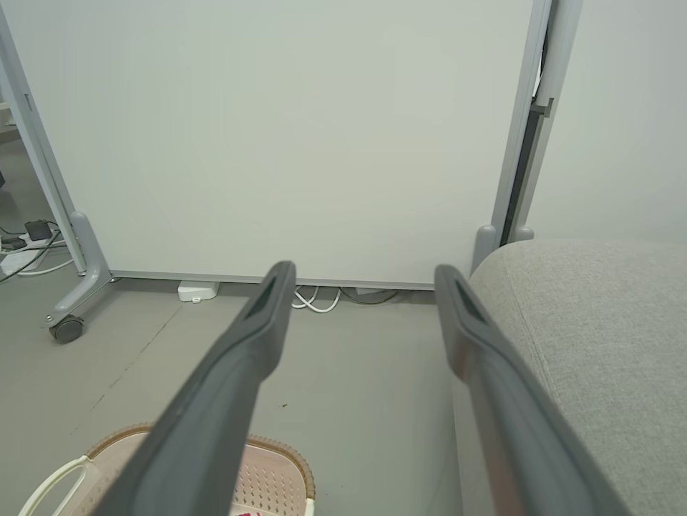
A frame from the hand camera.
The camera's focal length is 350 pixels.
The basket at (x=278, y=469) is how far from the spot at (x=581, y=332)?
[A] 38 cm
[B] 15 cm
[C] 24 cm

A

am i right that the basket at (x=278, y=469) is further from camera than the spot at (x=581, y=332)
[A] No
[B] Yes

B

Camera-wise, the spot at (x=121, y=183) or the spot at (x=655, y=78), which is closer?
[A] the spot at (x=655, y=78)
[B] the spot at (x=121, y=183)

A

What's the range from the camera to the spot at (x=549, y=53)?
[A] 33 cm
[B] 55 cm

B

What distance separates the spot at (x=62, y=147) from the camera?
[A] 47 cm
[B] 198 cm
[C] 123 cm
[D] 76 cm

D

